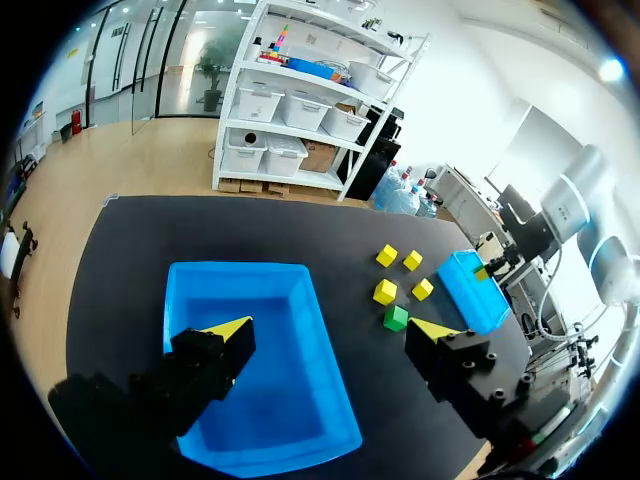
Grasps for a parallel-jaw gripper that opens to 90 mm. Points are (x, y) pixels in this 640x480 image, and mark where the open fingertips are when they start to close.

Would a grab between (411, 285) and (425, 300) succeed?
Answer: Yes

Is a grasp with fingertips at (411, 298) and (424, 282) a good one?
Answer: Yes

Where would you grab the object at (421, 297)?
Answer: [[411, 283], [427, 299]]

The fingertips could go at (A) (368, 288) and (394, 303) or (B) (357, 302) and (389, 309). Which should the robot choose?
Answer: A

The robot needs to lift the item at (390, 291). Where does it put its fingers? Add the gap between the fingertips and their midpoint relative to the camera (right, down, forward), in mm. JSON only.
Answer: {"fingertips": [[366, 292], [396, 298]], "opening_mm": 67, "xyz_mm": [95, 93, 366]}

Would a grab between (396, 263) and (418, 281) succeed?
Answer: No

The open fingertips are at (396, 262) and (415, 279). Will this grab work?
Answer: No

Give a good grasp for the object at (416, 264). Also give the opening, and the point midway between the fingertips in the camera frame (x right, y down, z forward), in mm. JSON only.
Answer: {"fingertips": [[402, 255], [418, 269]], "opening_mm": 52, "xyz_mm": [189, 43, 469]}

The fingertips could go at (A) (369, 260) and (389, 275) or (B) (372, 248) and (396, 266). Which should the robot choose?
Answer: B

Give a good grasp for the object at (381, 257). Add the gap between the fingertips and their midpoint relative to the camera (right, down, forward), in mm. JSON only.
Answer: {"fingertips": [[374, 251], [393, 265]], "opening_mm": 52, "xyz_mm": [117, 30, 440]}

